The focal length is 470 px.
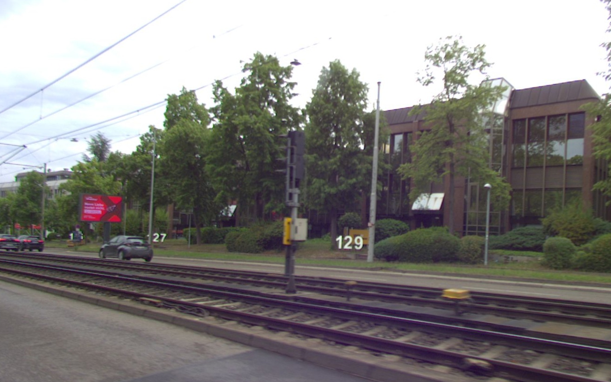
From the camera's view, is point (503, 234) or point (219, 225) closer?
point (503, 234)

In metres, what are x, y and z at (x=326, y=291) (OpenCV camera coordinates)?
(0.52, 2.37, 11.24)

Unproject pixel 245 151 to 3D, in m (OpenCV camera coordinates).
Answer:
(-4.47, -2.88, 36.38)

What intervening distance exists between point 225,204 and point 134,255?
67.6ft

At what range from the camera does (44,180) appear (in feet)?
229

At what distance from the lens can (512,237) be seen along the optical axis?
1068 inches

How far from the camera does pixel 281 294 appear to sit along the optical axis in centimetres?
1043

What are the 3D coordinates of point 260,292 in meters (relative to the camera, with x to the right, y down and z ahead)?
(-1.05, 2.33, 10.96)

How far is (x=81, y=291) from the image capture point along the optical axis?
1093 centimetres

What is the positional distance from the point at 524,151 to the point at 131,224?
54.1 m

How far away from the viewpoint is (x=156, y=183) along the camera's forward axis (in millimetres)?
49675

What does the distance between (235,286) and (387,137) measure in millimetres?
22740

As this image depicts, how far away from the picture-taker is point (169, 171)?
4445 centimetres

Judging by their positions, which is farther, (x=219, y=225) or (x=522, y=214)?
(x=219, y=225)

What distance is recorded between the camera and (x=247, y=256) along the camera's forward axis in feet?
107

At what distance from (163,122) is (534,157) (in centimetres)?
3315

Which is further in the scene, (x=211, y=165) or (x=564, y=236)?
(x=211, y=165)

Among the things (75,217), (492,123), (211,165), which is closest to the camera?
(492,123)

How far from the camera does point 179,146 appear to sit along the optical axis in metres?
42.9

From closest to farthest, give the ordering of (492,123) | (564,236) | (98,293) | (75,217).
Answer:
1. (98,293)
2. (564,236)
3. (492,123)
4. (75,217)

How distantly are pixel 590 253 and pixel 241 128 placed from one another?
23.7m

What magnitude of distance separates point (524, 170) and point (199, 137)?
2586 centimetres

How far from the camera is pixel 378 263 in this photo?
2457 cm
